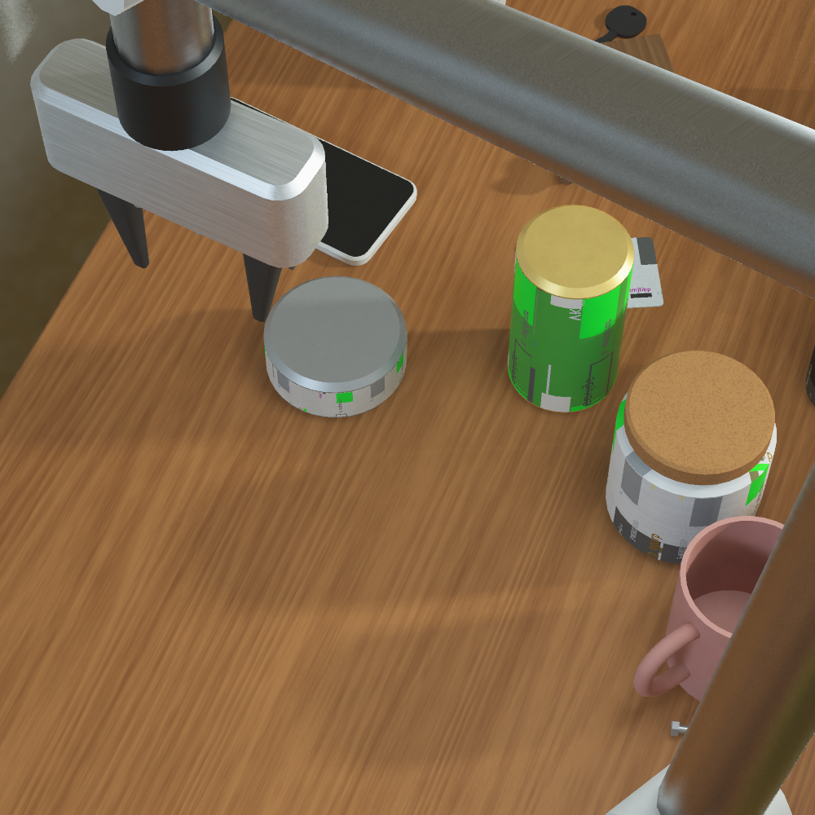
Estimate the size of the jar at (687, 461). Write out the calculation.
Physical size ≈ 12.3 cm
Endpoints: (663, 561), (715, 353)
Size in pixels = √((715 − 663)² + (561 − 353)²) = 214 px
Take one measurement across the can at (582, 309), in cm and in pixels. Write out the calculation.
Physical size ≈ 6.5 cm
Endpoints: (511, 303), (625, 313)
Size in pixels = √((625 − 511)² + (313 − 303)²) = 114 px
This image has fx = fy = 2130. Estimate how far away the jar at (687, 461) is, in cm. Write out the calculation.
Distance from the camera = focal length × physical size / size in pixels = 2130 × 12.3 / 214 = 122.4 cm
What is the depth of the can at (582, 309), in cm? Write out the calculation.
Distance from the camera = focal length × physical size / size in pixels = 2130 × 6.5 / 114 = 121.4 cm
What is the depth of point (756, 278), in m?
1.326
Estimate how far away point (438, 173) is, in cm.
137.3
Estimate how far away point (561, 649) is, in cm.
118.3
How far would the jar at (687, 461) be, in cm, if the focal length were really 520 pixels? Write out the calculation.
Distance from the camera = focal length × physical size / size in pixels = 520 × 12.3 / 214 = 29.9 cm
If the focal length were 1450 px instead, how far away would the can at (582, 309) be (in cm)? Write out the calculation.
Distance from the camera = focal length × physical size / size in pixels = 1450 × 6.5 / 114 = 82.7 cm
